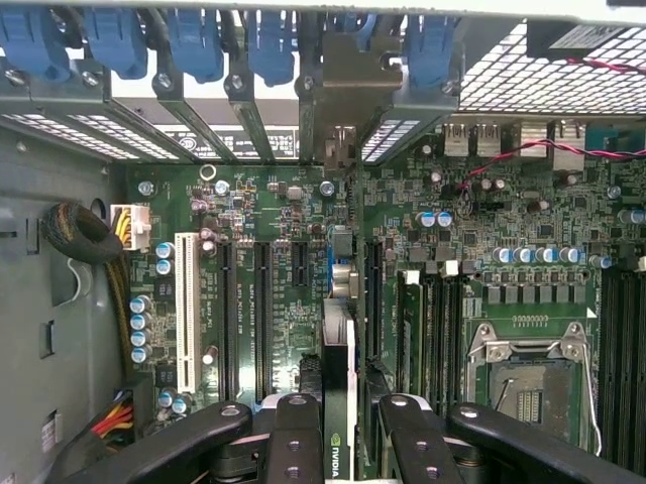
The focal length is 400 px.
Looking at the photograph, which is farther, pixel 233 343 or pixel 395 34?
pixel 233 343

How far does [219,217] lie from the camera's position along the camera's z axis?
0.222 metres

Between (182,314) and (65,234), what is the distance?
75 millimetres

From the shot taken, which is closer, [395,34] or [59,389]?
[395,34]

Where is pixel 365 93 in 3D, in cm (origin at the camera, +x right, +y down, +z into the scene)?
(1.3, -4.5, 11.5)

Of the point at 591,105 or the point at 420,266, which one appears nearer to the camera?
the point at 591,105

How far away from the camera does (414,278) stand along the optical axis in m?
0.209

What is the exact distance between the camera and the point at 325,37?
0.353 feet

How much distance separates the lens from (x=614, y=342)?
0.777ft

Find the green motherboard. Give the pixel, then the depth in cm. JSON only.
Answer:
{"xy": [273, 217], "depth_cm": 22.4}

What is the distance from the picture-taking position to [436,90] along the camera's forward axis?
11.6cm

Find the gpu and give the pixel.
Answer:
(340, 348)

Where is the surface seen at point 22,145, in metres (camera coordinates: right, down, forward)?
(-0.111, -0.038, 0.146)

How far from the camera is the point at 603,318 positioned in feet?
0.775

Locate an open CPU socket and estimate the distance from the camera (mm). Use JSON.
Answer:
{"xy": [530, 388], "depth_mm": 235}

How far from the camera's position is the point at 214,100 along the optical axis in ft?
0.386

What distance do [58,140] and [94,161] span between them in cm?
4.0

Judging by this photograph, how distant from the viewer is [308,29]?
0.105 meters

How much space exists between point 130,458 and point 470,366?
200 millimetres

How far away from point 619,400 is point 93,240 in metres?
0.304
